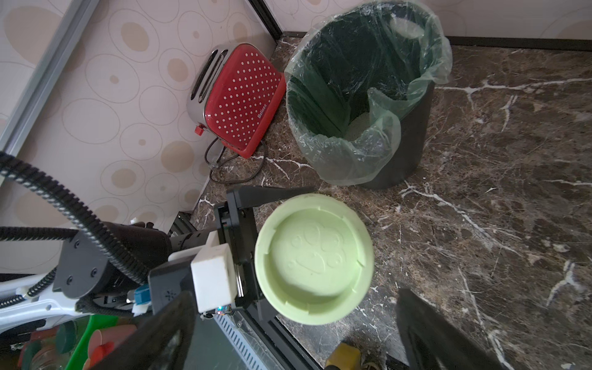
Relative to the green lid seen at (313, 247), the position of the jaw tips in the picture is lower.
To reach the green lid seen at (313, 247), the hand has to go right.
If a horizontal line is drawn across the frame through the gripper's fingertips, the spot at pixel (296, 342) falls below it.
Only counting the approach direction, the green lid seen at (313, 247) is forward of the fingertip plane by 4.3 centimetres.
